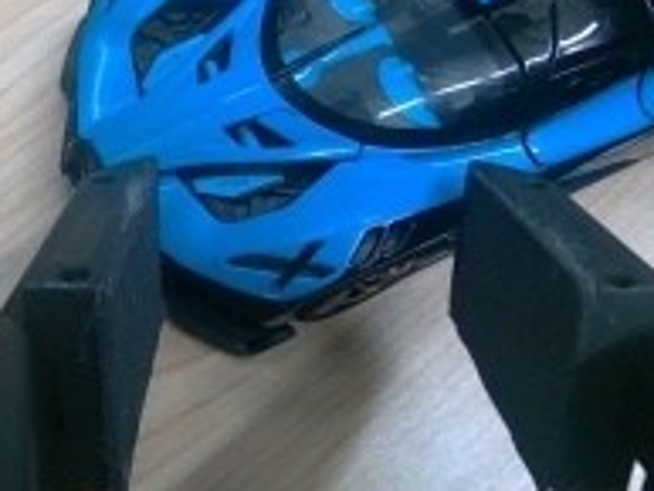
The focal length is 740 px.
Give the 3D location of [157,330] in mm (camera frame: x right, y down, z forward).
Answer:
(-21, 11, 91)

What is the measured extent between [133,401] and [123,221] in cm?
1.9

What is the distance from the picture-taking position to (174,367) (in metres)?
0.12

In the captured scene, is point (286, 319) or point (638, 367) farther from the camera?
point (286, 319)

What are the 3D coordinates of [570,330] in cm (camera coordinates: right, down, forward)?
(2.2, 0.8, 7.2)

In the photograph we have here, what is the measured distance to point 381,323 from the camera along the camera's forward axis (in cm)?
12.6

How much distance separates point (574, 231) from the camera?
0.262ft

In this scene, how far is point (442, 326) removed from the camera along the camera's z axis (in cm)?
12.8

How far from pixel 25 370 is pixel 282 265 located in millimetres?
39

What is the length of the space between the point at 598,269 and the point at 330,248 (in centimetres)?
3.3

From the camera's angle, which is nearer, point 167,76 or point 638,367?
point 638,367

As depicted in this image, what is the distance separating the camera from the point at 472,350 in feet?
0.31

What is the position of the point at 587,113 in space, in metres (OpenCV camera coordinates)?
(0.036, -0.019, 0.106)

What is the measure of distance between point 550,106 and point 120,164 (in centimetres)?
5.9

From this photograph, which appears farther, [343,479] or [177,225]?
[343,479]

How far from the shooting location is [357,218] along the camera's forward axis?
95 mm

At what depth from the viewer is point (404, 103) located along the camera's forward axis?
3.85 inches

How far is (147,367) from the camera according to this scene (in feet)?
0.28

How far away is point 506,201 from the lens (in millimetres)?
86

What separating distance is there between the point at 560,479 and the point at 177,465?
0.06 m

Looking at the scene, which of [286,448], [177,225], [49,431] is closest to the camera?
[49,431]

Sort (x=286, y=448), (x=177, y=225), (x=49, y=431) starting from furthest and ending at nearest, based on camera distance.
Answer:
(x=286, y=448)
(x=177, y=225)
(x=49, y=431)
